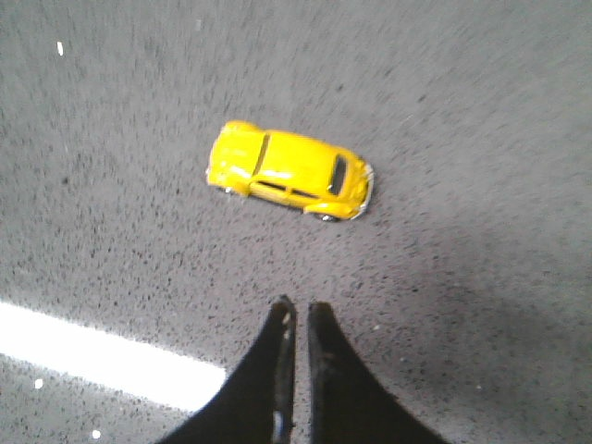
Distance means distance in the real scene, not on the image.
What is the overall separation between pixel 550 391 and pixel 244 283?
7.88 inches

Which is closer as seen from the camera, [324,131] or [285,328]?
[285,328]

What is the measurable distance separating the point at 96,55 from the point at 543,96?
0.32 meters

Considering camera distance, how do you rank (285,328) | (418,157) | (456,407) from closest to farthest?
(285,328) → (456,407) → (418,157)

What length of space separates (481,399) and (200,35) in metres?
0.31

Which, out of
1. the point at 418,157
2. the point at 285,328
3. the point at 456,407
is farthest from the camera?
the point at 418,157

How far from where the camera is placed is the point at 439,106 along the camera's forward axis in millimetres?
323

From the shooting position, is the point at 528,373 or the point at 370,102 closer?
the point at 528,373

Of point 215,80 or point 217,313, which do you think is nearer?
point 217,313

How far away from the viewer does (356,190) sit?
0.29 metres

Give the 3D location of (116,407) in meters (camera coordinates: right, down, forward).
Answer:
(-0.112, 0.119, 0.278)

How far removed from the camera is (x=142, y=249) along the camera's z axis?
0.985ft

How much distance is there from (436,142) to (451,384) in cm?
15.8

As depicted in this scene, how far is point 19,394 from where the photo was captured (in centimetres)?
27.9

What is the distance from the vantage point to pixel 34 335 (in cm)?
28.8

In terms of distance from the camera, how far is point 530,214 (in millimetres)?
304

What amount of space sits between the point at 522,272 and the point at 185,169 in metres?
0.23

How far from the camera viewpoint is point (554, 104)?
32.2 centimetres

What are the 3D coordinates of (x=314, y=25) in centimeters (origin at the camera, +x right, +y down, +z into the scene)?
(1.1, -13.9, 34.0)

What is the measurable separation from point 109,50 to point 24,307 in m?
0.19

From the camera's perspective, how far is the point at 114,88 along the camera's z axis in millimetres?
327

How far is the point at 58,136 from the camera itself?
31.8 cm

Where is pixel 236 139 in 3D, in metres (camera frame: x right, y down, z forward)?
(-0.041, -0.047, 0.291)
